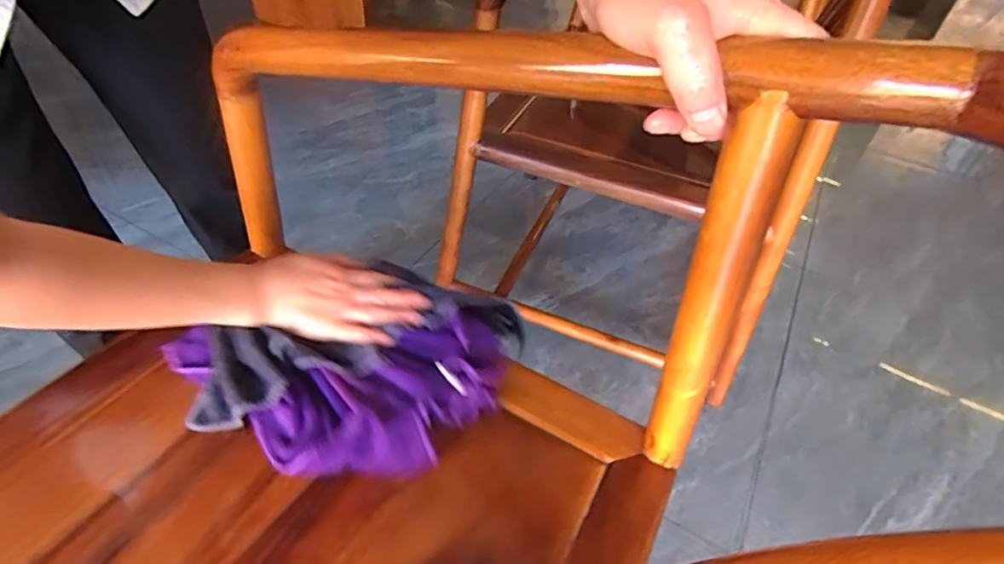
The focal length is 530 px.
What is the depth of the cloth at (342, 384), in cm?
48.1
